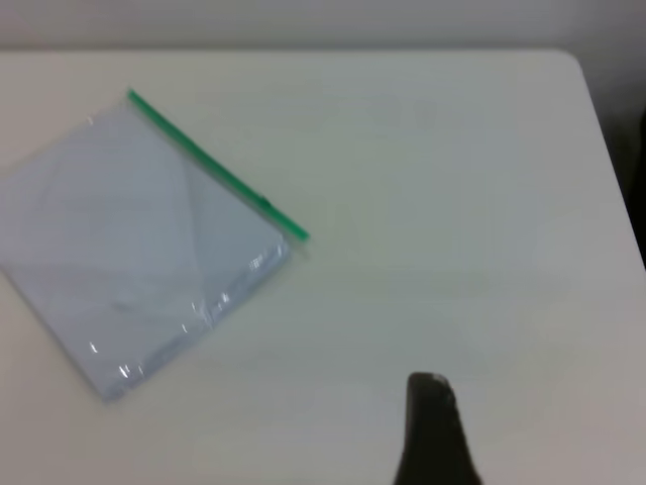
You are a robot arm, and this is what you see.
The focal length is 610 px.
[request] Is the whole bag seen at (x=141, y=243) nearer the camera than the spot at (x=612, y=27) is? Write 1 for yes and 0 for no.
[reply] 1
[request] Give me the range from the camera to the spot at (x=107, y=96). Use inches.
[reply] The camera is 28.3 in from the spot at (x=107, y=96).
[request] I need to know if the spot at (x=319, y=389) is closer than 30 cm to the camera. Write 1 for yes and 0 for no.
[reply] 0
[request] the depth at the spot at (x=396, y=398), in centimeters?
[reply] Estimated at 49.3 cm.
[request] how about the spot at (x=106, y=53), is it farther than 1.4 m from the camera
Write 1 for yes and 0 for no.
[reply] 0
